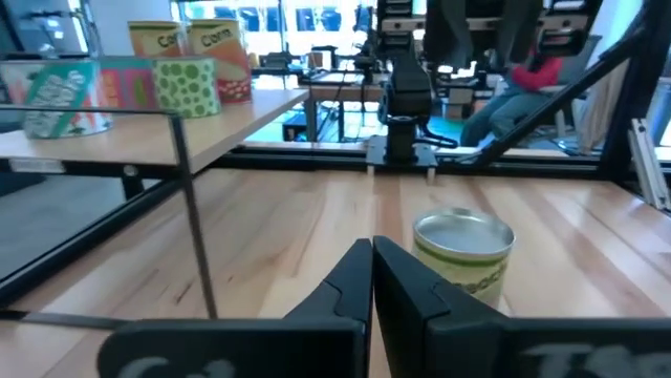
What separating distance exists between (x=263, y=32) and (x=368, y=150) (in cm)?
350.8

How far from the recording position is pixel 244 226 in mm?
450

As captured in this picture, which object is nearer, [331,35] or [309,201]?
[309,201]

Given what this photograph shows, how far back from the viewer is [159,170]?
0.724 feet

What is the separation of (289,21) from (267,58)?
0.548m

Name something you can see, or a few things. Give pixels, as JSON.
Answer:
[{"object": "can", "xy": [464, 255]}]

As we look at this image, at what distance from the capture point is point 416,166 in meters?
0.606

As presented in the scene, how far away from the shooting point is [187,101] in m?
0.353

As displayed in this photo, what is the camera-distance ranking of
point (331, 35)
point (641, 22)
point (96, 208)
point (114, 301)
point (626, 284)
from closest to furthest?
point (114, 301), point (626, 284), point (641, 22), point (96, 208), point (331, 35)

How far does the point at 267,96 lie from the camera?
0.512 metres

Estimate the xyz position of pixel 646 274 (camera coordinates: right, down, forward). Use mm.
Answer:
(325, 86, 356)

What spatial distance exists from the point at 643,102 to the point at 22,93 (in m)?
0.797

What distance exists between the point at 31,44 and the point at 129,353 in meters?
4.468

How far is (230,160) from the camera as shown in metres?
0.660

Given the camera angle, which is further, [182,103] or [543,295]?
[182,103]

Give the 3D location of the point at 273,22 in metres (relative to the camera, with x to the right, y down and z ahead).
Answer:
(-0.700, -1.815, 3.610)

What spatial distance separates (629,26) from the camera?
0.534 meters

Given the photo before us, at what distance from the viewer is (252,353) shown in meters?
0.036
